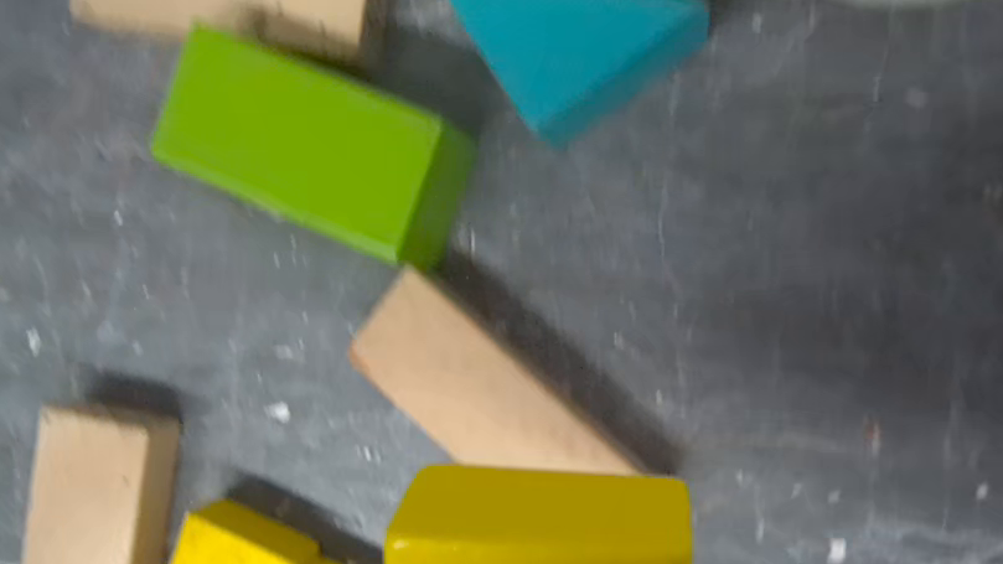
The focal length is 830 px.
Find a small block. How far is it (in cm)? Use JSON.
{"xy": [103, 456], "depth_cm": 19.9}
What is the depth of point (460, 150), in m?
0.18
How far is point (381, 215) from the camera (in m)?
0.17
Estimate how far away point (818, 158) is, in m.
0.18
